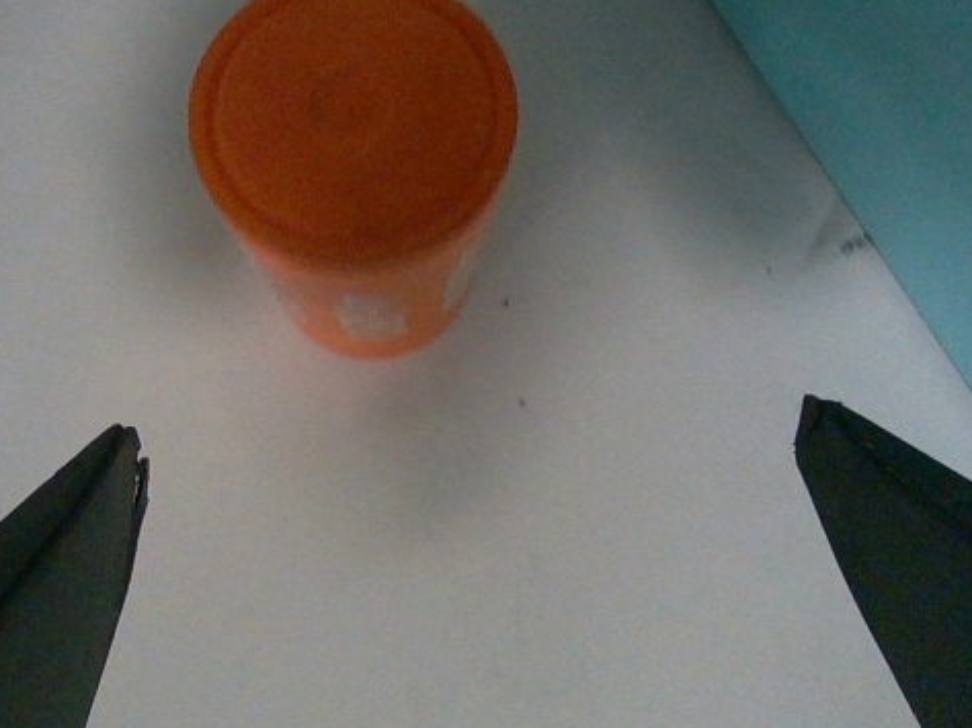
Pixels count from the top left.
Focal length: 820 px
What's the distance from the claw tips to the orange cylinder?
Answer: 4.6 centimetres
